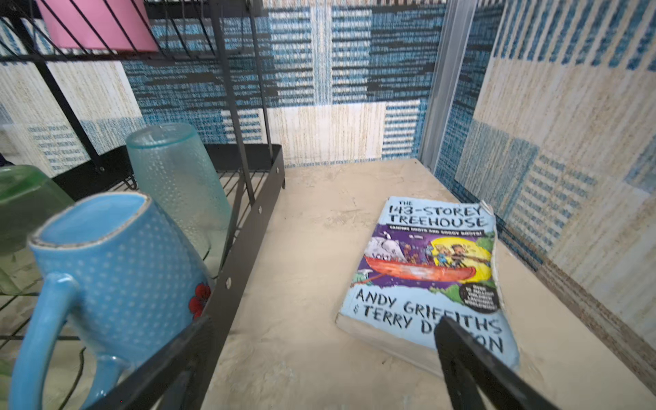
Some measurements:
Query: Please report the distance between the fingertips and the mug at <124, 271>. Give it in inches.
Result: ~4.8 inches
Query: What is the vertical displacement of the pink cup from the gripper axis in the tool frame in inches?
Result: 5.2 inches up
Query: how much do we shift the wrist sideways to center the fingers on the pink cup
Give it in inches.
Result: 8.0 inches left
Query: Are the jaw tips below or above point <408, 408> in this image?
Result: above
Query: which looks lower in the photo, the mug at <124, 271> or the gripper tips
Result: the gripper tips
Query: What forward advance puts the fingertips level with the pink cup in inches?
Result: ~7.3 inches
